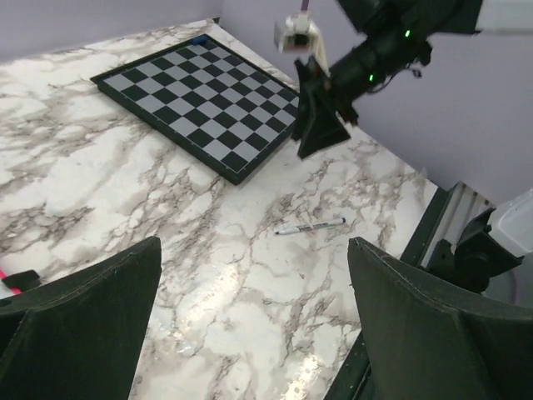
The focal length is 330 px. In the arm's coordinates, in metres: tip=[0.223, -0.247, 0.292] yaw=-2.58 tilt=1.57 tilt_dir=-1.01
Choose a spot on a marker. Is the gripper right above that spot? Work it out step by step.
Marker: at (311, 226)
Spot straight below the gripper: (190, 377)
Offset right in the image ~ 0.159 m
Offset up in the image ~ 0.233 m
Image right, in the arm's axes = (cos(yaw), sin(yaw)) = (cos(-2.58), sin(-2.58)) = (-0.846, -0.533)
Image up, in the arm's axes = (-sin(yaw), cos(yaw)) = (0.533, -0.846)
Move = offset right * image right + offset up * image up = 0.159 * (-0.846, -0.533) + 0.233 * (0.533, -0.846) = (-0.010, -0.282) m
Goal = tip + move = (0.223, -0.247) + (-0.010, -0.282) = (0.213, -0.529) m
Length of the move = sqrt((-0.010)**2 + (-0.282)**2) = 0.282 m
Lined up (within 0.02 m)? 0.282 >= 0.02, so no
